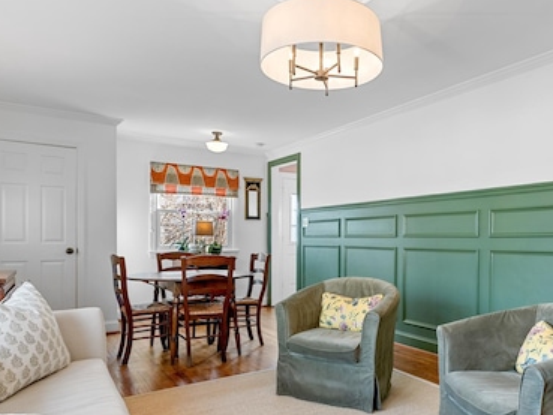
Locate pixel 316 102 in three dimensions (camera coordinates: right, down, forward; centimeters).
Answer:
(41, -99, 425)

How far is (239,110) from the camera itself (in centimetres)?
460

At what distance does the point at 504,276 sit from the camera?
317 centimetres

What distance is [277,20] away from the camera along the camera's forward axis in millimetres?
1937

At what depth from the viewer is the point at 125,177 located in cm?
610

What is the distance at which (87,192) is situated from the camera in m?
5.17

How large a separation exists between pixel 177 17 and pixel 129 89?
61.5 inches

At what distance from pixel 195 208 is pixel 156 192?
57 cm

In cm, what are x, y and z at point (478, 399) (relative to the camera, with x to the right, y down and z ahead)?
(83, 79, 166)

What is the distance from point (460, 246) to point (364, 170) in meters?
1.55

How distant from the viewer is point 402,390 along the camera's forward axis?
9.49 ft

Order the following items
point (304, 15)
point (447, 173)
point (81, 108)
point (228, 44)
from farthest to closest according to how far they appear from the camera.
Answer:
point (81, 108)
point (447, 173)
point (228, 44)
point (304, 15)

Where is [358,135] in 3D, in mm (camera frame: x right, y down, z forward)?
(943, -798, 4912)

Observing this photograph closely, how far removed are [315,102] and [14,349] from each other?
3.14m

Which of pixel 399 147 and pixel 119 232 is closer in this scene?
pixel 399 147

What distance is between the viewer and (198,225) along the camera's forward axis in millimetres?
6421

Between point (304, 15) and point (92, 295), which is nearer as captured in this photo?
point (304, 15)

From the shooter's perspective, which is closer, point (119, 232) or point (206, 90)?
point (206, 90)

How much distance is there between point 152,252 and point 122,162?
122 centimetres

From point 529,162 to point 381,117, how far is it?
69.7 inches

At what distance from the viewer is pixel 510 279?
312 centimetres

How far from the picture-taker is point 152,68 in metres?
3.59

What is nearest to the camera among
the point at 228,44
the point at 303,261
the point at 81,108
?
the point at 228,44
